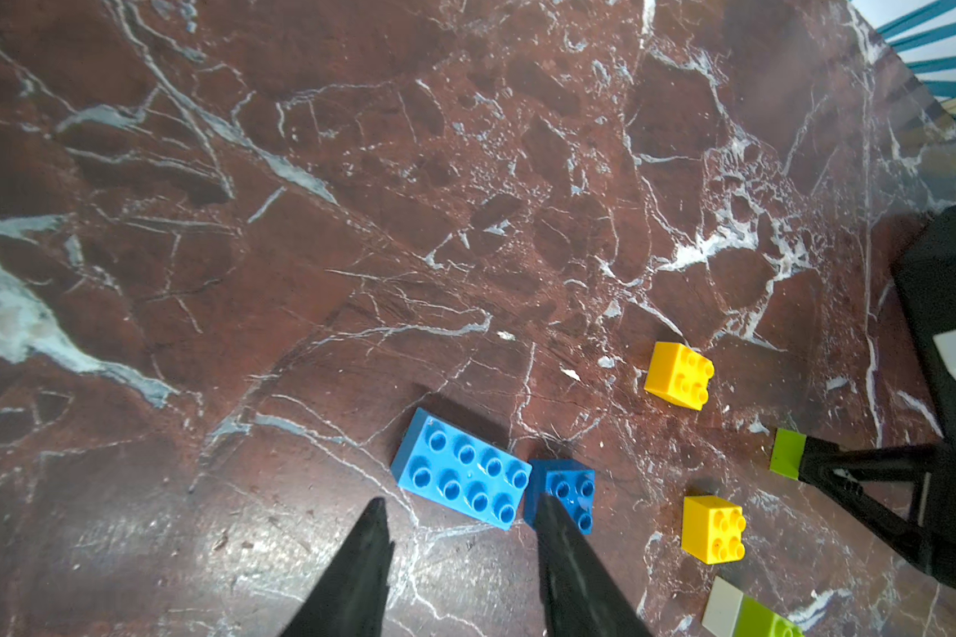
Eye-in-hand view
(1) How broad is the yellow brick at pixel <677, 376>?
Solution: 3.8cm.
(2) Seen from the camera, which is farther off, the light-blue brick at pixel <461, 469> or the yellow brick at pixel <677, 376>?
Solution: The yellow brick.
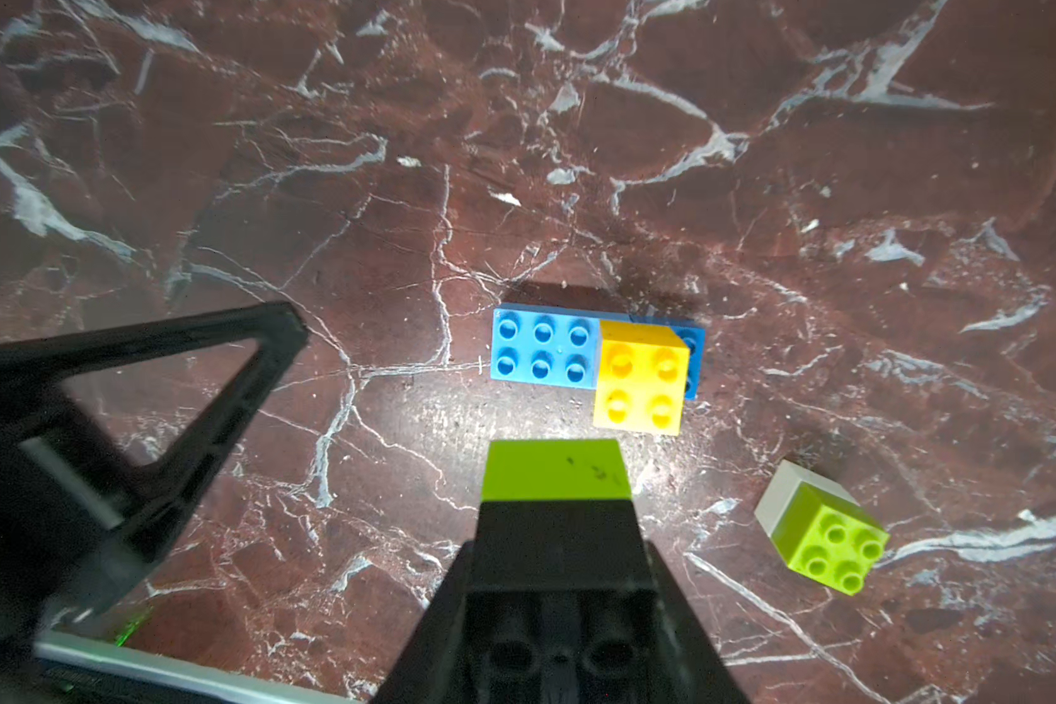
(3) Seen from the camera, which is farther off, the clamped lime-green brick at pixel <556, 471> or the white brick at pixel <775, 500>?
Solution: The white brick.
